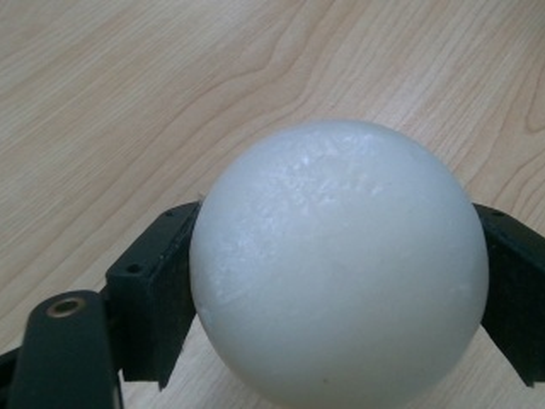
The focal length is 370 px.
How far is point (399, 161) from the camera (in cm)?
7.4
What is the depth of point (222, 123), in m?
0.175
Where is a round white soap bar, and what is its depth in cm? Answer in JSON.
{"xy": [338, 259], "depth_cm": 6.8}
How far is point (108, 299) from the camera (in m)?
0.068
